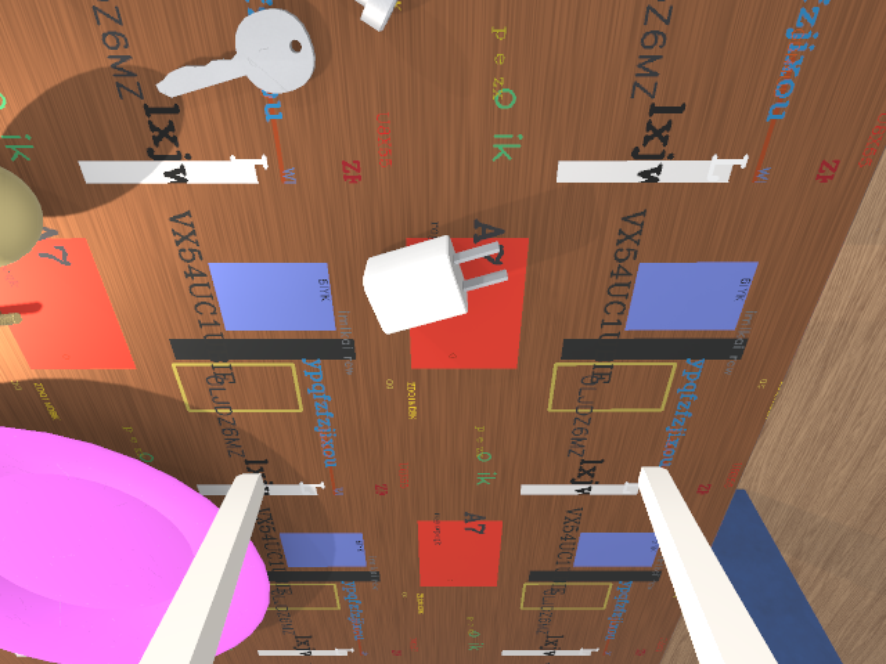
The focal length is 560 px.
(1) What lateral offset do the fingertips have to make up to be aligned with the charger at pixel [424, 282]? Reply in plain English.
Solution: 0.9 cm to the left to line up with the charger at pixel [424, 282].
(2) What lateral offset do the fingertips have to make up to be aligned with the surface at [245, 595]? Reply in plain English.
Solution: 12.2 cm to the left to line up with the surface at [245, 595].
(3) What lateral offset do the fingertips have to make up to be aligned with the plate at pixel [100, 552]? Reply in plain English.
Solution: 20.7 cm to the left to line up with the plate at pixel [100, 552].
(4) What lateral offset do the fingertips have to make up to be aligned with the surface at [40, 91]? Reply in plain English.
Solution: 14.1 cm to the left to line up with the surface at [40, 91].
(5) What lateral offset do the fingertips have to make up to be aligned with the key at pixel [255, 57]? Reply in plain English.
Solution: 6.4 cm to the left to line up with the key at pixel [255, 57].
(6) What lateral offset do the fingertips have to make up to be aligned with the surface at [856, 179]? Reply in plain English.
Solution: 15.5 cm to the right to line up with the surface at [856, 179].
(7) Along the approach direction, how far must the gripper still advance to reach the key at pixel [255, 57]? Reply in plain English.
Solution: 10.1 cm ahead.
